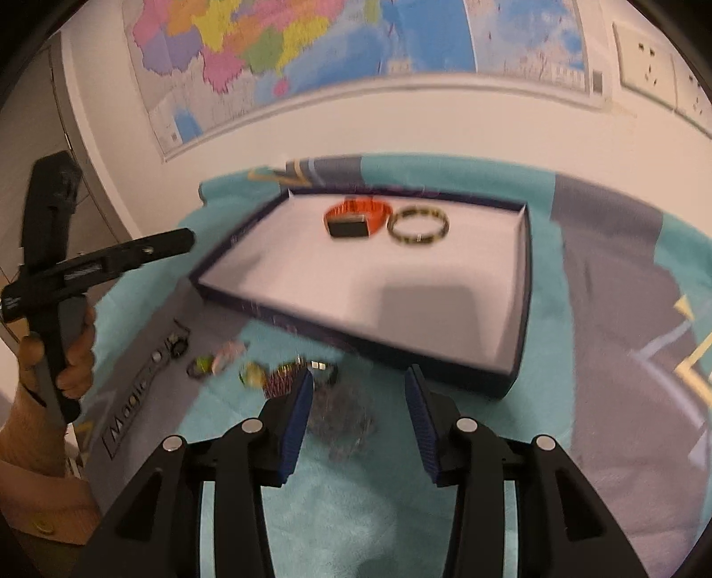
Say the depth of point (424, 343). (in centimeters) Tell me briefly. From the viewpoint of this photo, point (424, 343) is 17.6 cm away.
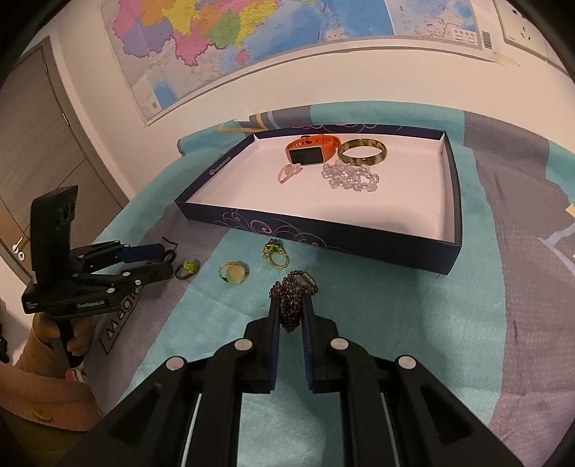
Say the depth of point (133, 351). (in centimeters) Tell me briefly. From the viewpoint of this photo, point (133, 351) is 15.6 cm away.
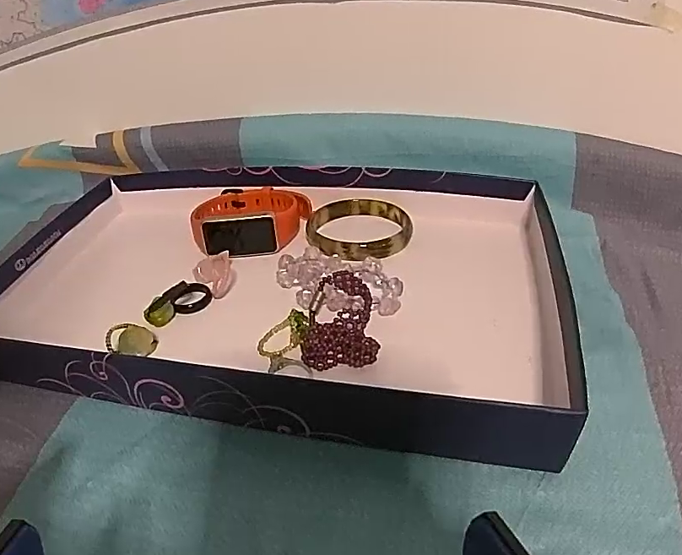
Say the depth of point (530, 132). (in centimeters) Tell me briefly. From the viewpoint of this photo, point (530, 132) is 35.7 cm away.
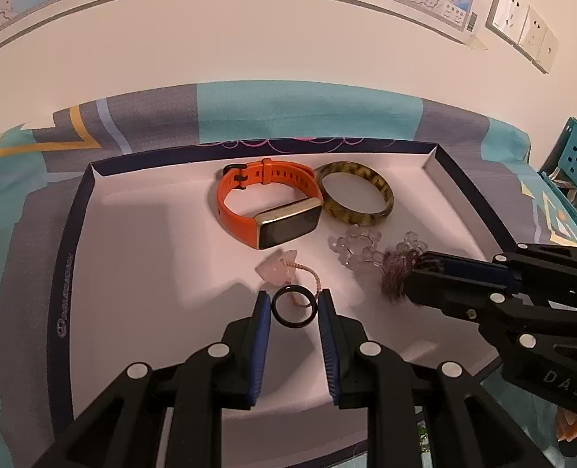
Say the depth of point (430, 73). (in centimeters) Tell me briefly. From the viewpoint of this photo, point (430, 73) is 25.6 cm away.
